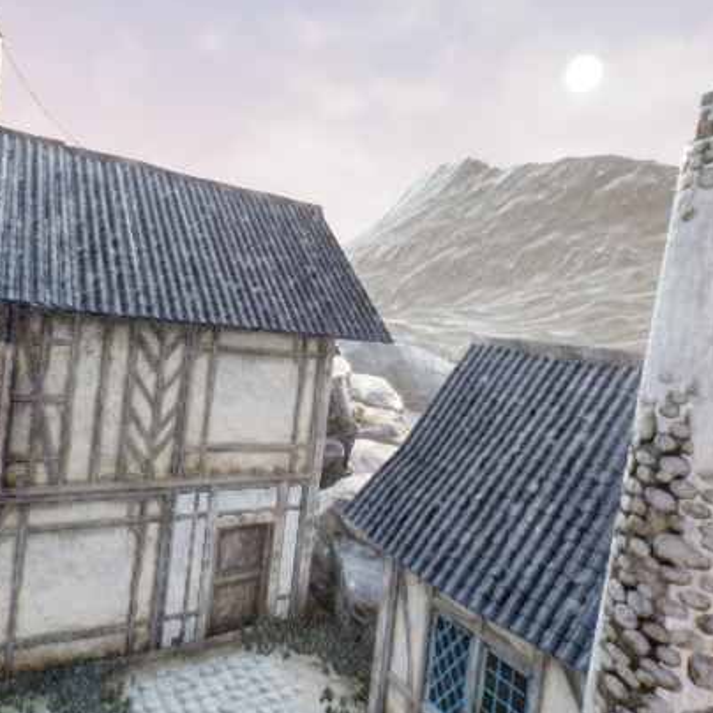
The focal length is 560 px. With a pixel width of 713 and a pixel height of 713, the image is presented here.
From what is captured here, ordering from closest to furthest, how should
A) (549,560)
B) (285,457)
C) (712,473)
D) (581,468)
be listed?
1. (712,473)
2. (549,560)
3. (581,468)
4. (285,457)

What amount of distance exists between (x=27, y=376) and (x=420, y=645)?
681cm

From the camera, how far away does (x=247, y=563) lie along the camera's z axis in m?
10.7

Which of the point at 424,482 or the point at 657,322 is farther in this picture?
the point at 424,482

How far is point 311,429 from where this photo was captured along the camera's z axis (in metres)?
11.1

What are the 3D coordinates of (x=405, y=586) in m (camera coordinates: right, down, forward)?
(0.67, 3.26, 8.25)

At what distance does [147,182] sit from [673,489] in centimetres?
1038

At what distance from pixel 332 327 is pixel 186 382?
9.29ft

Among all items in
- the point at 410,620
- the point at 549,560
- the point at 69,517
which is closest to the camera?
the point at 549,560

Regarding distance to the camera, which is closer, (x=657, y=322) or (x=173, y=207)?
(x=657, y=322)

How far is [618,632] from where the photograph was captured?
14.6 feet

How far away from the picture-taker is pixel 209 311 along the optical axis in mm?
9159

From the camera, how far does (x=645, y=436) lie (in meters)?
4.46

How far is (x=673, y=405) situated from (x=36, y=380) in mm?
8107

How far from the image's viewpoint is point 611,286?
3062 inches

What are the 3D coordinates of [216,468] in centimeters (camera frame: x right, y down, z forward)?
(-252, 198, 1005)

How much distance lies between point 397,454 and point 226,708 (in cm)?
467

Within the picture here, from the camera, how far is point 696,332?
13.7 feet

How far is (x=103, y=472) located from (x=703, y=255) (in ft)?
27.9

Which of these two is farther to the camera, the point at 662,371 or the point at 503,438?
the point at 503,438

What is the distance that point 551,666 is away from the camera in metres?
6.32

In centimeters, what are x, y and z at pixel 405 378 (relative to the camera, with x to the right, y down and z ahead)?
(315, 141, 3815)

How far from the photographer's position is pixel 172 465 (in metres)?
9.57
